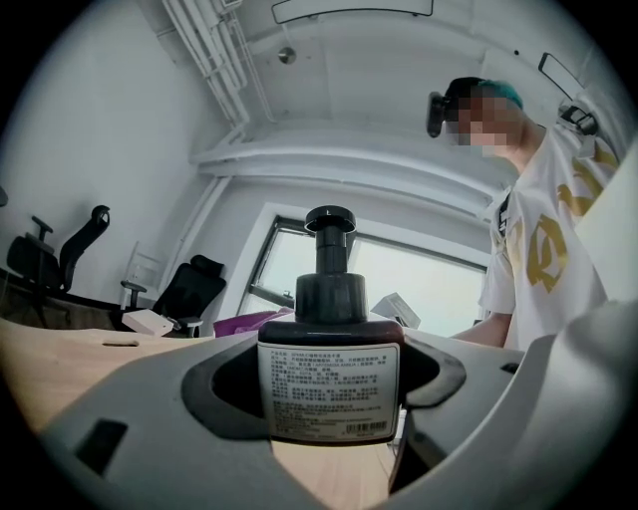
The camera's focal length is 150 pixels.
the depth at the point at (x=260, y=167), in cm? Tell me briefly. From the viewpoint of this photo, the point at (x=260, y=167) is 126 cm away.
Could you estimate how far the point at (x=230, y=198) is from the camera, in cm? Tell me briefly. The point at (x=230, y=198) sits 162 cm from the camera.
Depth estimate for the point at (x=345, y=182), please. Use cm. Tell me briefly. The camera sees the point at (x=345, y=182) at a depth of 128 cm.
